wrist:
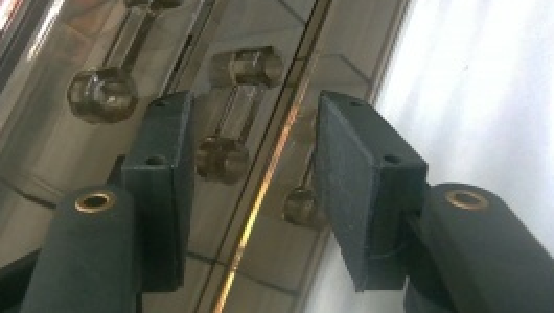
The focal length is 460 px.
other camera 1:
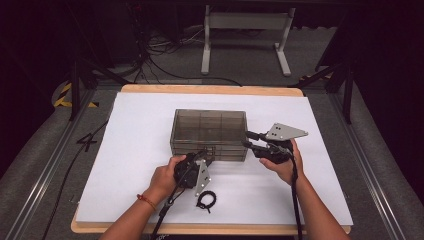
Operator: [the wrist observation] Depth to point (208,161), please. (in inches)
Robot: 4.0 inches
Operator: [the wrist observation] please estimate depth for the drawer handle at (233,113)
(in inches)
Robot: 4.4 inches
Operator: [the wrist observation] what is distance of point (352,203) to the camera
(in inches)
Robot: 3.4 inches
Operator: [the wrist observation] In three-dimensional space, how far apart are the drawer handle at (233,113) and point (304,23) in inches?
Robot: 1.4 inches
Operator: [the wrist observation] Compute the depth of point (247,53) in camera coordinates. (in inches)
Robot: 4.4 inches
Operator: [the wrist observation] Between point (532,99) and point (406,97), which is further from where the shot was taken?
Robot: point (406,97)
